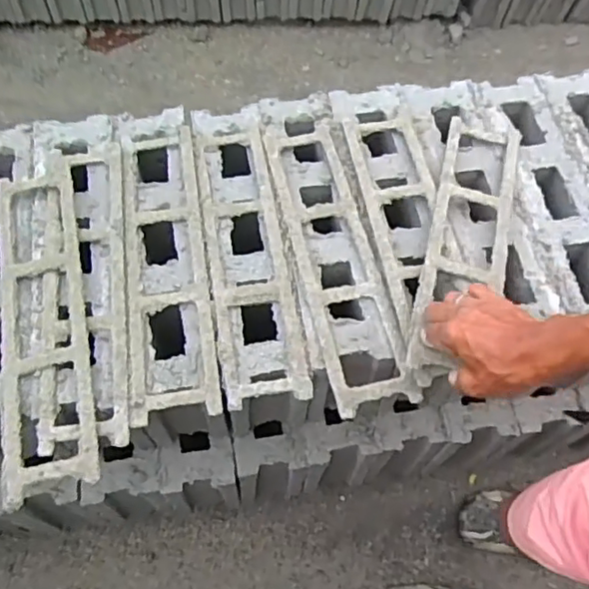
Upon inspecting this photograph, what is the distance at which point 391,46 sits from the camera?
184.9 centimetres

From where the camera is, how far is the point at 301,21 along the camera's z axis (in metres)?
1.853

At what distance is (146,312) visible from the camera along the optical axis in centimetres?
66.5

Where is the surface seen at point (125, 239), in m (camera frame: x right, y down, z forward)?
(-0.196, -0.064, 0.704)

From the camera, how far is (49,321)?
2.150 ft

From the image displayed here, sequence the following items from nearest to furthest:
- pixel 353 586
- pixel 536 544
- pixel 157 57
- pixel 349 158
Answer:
pixel 536 544 < pixel 349 158 < pixel 353 586 < pixel 157 57

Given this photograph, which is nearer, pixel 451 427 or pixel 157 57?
pixel 451 427

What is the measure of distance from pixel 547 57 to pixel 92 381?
6.056 ft

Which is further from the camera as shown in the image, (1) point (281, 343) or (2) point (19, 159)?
(2) point (19, 159)

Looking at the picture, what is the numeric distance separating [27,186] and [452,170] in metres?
0.519

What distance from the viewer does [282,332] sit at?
663 mm

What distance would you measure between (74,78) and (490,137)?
139.3cm

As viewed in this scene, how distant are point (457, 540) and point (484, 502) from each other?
0.094 meters

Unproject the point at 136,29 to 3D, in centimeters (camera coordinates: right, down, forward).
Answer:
(-48.5, -81.3, 186.0)

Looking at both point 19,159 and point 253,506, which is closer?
point 19,159

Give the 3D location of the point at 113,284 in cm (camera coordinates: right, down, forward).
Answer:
(-20.2, -1.2, 67.6)

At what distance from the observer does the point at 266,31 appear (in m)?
1.853

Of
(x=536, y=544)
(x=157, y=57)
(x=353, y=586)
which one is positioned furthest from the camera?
(x=157, y=57)

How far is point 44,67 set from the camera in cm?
180.2

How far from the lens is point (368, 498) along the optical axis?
122.5 centimetres

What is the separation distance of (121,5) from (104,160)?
124.7cm

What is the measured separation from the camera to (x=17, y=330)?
65.2 cm

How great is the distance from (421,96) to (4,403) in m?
0.646
